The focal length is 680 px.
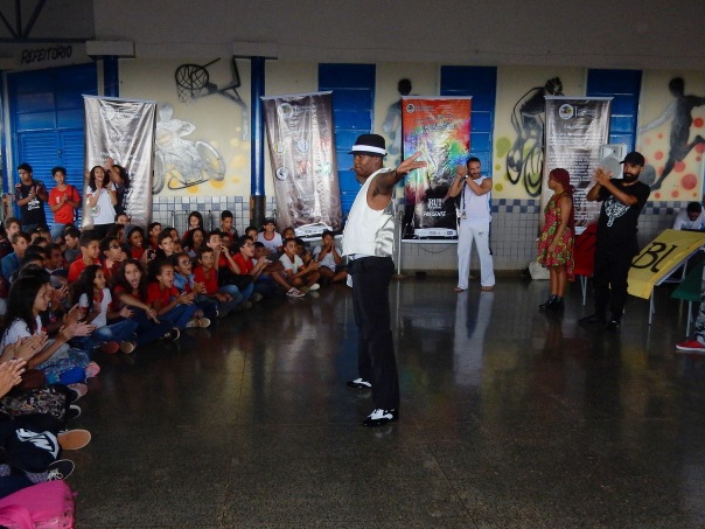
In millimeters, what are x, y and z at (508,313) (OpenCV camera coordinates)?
(1619, 515, 7195)

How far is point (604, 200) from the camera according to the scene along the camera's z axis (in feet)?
21.3

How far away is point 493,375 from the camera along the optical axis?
4.84 metres

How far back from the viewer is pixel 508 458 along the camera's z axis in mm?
3398

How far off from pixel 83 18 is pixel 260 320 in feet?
18.7

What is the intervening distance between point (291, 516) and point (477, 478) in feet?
3.07

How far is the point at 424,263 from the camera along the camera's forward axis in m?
10.1

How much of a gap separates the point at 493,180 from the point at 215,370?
20.7ft

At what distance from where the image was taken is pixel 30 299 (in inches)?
153

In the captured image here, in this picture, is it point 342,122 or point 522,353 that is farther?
point 342,122

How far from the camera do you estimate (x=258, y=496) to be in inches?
114

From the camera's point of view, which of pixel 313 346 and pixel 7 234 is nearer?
pixel 313 346

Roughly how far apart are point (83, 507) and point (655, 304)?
7.04 meters

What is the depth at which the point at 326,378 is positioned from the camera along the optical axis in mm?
4629

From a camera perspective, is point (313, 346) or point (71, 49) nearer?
point (313, 346)

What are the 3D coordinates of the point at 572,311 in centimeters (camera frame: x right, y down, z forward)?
(234, 50, 739)

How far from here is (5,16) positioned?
34.3 feet

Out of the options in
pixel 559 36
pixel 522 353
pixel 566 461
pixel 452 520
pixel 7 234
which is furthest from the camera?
pixel 559 36

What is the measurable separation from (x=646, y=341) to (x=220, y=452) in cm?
414

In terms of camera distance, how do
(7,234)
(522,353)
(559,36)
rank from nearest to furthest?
(522,353), (7,234), (559,36)

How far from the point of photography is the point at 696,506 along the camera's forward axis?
9.74 ft

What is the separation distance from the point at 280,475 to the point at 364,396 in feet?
4.06

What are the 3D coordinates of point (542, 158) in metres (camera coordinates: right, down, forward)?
(2.72, -1.53, 10.01)
